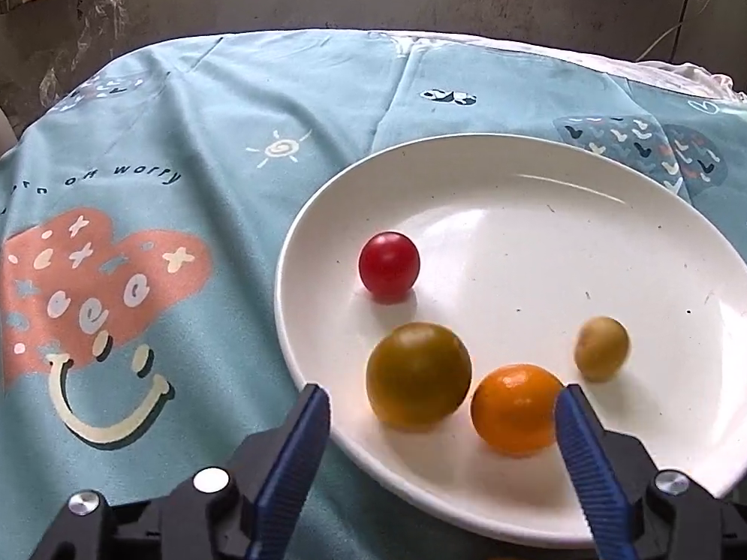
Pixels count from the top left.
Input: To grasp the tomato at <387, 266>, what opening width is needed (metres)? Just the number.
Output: 0.029
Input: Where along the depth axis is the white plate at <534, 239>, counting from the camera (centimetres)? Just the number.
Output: 26.9
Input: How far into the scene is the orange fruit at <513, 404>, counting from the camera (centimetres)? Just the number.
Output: 15.8
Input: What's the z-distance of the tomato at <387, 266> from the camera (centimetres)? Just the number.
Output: 21.1
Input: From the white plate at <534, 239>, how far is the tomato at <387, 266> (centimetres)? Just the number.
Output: 10.0
